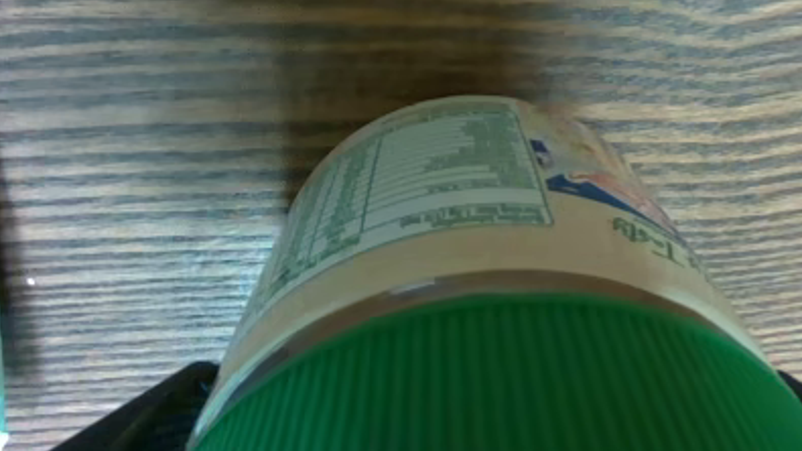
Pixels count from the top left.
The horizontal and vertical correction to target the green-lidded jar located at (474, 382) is 1 mm left and 31 mm up.
